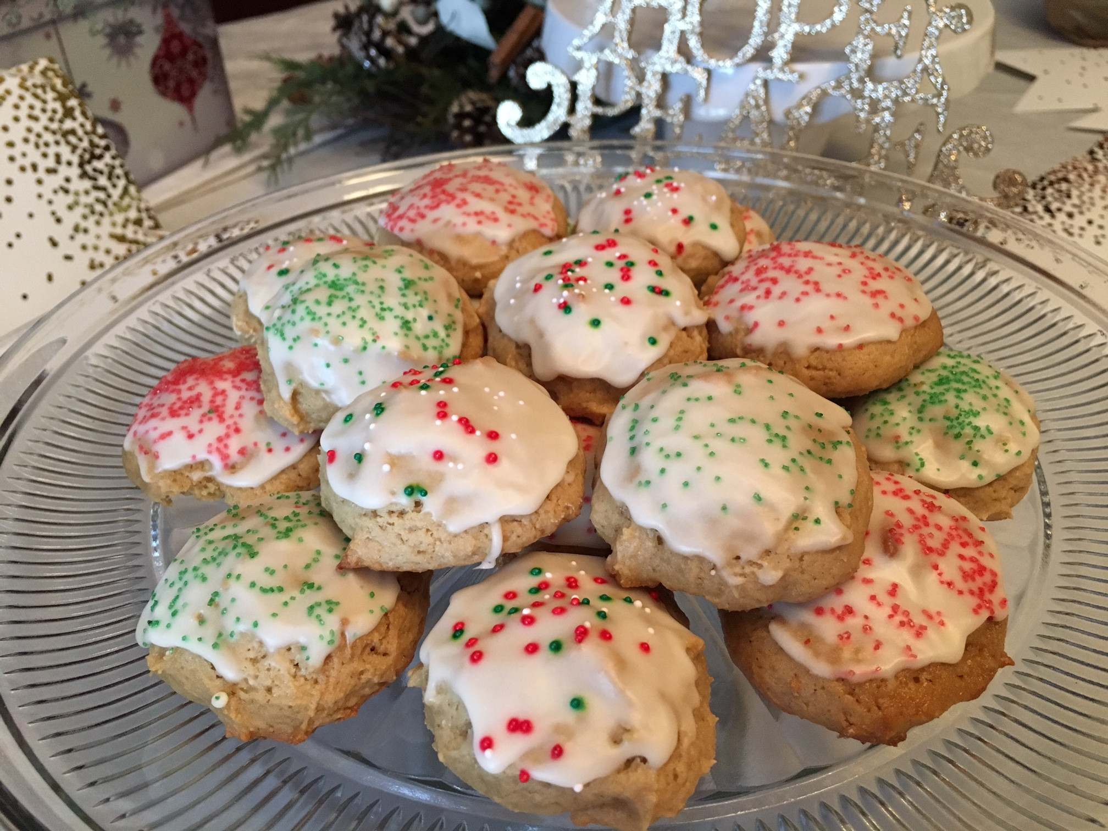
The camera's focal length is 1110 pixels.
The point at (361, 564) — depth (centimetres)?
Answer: 23.9
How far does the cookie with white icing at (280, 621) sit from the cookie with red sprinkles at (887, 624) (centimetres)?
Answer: 12.8
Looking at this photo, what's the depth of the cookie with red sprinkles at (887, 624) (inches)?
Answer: 9.3
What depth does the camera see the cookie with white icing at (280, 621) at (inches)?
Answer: 9.2
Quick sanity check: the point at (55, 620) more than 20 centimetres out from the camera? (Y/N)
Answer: Y
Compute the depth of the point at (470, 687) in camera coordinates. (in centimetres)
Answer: 22.0
